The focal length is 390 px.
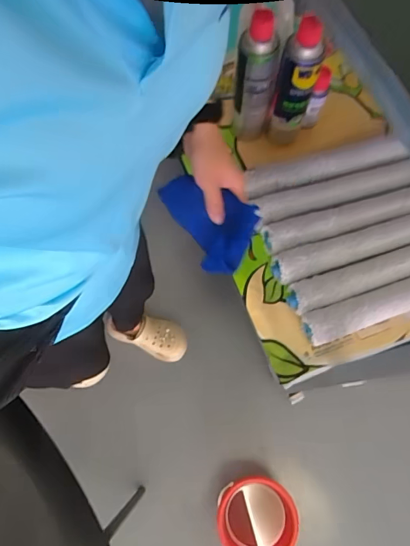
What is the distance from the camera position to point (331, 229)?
0.665m

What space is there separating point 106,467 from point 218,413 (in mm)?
375

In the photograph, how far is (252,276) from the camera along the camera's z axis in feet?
2.215

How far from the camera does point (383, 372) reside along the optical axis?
901 millimetres

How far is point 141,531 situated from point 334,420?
0.642 meters

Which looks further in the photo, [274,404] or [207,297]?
[207,297]

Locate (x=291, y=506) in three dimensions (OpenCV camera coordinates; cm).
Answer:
(20.8, 56.2, 94.5)

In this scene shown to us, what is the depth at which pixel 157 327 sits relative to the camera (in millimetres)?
1119

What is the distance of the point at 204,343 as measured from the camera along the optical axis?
134.7cm

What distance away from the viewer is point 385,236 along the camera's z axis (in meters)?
0.667

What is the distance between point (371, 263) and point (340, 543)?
2.421ft

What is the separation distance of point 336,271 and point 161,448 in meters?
0.877

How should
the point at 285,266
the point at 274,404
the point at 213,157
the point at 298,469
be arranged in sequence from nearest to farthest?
the point at 213,157, the point at 285,266, the point at 298,469, the point at 274,404

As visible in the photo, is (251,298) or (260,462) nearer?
(251,298)

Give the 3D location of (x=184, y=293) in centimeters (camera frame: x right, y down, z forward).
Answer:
(-7.1, 7.1, 138.5)

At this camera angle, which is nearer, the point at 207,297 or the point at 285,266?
the point at 285,266

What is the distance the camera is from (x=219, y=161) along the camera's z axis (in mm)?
464

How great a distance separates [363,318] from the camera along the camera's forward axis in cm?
60.6

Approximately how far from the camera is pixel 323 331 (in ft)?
1.992

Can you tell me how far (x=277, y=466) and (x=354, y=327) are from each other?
688mm

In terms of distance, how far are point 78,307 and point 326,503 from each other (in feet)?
2.992

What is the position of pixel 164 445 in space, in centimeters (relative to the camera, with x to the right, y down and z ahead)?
(-12.6, 54.0, 123.5)

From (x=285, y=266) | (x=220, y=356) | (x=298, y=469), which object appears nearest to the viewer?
(x=285, y=266)
